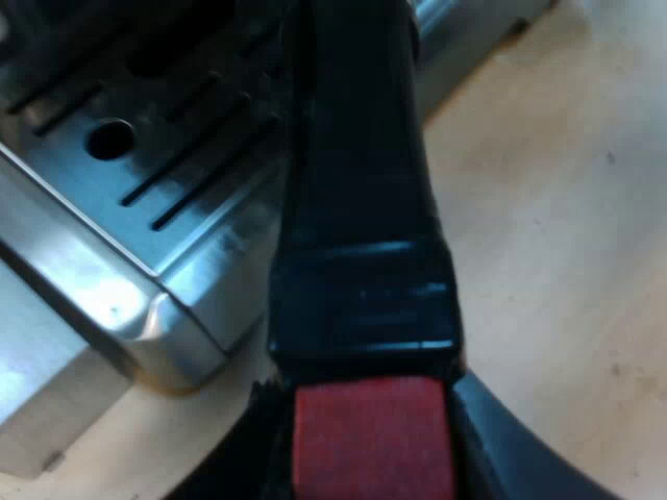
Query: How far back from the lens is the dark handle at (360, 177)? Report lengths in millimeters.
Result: approx. 99 millimeters
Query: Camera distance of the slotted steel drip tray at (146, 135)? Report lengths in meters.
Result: approx. 0.244 meters
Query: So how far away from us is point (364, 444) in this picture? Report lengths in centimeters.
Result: approx. 8.1 centimeters
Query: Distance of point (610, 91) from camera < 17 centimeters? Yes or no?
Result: no
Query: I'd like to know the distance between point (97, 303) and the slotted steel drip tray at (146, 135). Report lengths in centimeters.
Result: approx. 6.9 centimeters
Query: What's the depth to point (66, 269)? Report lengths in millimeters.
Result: approx. 222 millimeters
